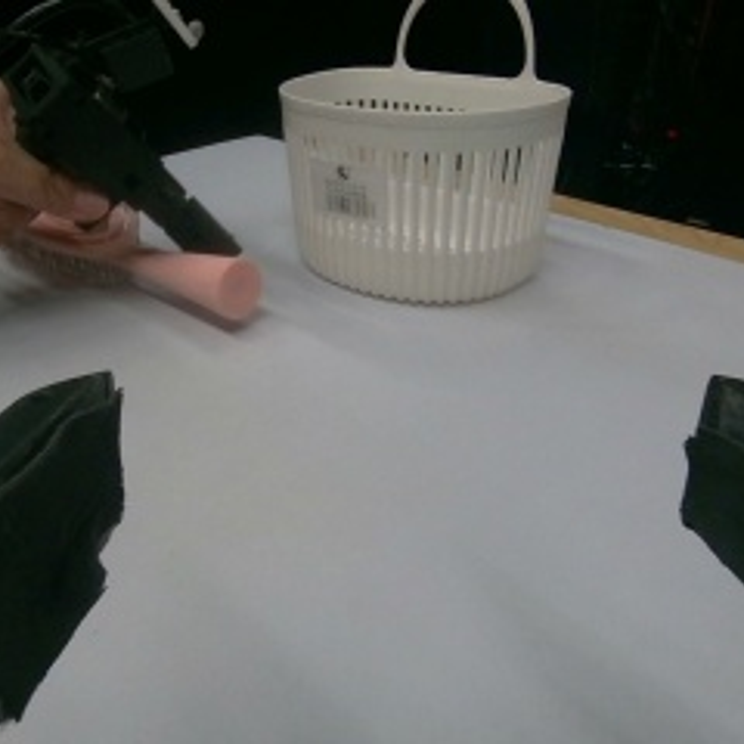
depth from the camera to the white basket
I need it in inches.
The camera is 12.3 inches from the white basket.
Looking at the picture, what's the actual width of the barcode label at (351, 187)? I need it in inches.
Just about 1.0 inches.
